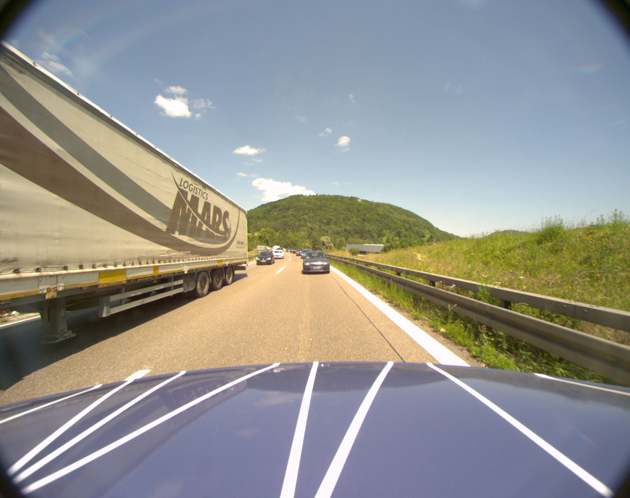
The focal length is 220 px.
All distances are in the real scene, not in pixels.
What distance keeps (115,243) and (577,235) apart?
46.0 feet

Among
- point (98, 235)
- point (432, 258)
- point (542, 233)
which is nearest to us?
point (98, 235)

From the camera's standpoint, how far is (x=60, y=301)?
3083 millimetres

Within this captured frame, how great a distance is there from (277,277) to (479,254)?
35.2 ft

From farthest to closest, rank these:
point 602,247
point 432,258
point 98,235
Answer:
point 432,258 > point 602,247 > point 98,235

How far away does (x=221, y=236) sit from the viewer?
30.1ft

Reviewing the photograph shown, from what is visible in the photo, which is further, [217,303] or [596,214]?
[596,214]

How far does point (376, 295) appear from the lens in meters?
7.28

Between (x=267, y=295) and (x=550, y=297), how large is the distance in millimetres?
7179

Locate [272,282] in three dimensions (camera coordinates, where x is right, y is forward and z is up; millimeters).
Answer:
(-2258, 11345, -1602)

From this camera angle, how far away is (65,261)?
3214 mm

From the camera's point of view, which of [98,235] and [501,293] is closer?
[501,293]

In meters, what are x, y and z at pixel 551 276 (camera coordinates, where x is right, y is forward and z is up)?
(7.22, 6.78, -0.77)

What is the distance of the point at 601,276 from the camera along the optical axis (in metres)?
5.89

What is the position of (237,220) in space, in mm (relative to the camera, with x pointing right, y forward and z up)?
(-4010, 11247, 1556)

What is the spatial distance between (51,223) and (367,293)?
757cm

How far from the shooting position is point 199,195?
287 inches

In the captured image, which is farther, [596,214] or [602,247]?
[596,214]

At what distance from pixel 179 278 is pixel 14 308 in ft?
11.1

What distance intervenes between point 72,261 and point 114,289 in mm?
900

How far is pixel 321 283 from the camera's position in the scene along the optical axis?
10.4 m

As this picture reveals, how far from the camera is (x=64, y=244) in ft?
10.5

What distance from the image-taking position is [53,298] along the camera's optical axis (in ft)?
9.99
